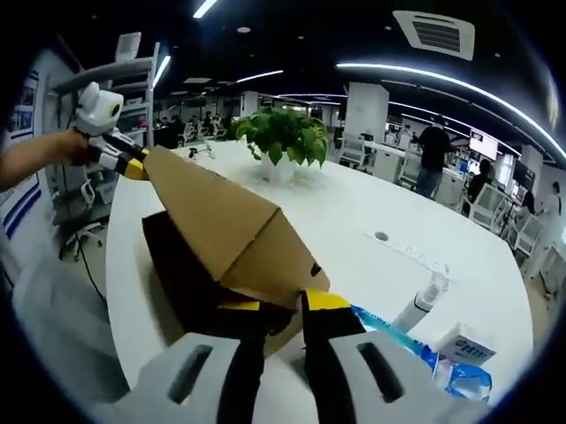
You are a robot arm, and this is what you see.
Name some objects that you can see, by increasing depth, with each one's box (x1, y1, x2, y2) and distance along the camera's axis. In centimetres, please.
1. green potted plant: [236, 108, 328, 182], 60.6 cm
2. white office chair: [399, 152, 421, 186], 243.9 cm
3. white office chair: [339, 133, 366, 168], 309.9 cm
4. white office chair: [384, 132, 397, 146], 455.3 cm
5. white office chair: [179, 123, 196, 147], 513.5 cm

